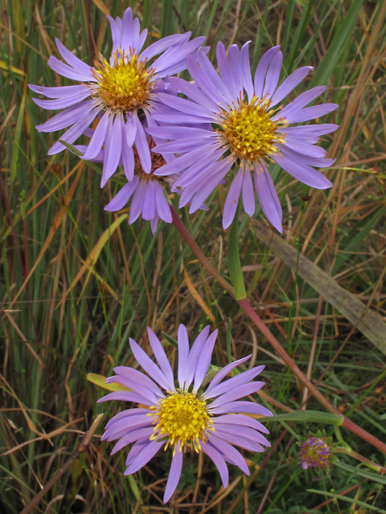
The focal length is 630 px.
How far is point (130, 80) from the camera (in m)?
0.136
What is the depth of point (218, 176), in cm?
13.3
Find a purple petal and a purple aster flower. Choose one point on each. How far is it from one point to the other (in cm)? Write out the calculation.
Purple petal: pixel (112, 148), depth ≈ 13.1 cm
Purple aster flower: pixel (242, 130), depth ≈ 13.8 cm
Gap across the image ≈ 2.8 cm
Depth gap = 13.8 − 13.1 = 0.7 cm
Distance = √(gap across the image² + depth gap²) = √(2.8² + 0.7²) = 2.9 cm
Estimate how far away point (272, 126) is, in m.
0.140
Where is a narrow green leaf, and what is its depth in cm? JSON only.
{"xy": [236, 259], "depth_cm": 13.2}
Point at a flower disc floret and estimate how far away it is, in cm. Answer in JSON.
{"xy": [251, 131], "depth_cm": 13.7}
